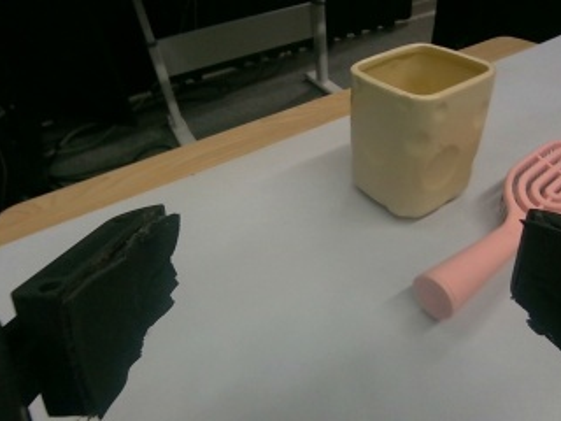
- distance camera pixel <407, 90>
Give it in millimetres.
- 321 millimetres
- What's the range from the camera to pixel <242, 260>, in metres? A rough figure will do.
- 0.30 metres
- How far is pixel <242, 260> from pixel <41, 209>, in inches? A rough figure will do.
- 10 inches
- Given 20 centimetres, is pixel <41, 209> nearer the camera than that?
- nope
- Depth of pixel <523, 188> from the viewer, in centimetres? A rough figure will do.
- 28 centimetres
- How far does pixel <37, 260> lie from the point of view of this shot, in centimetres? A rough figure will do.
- 33 centimetres
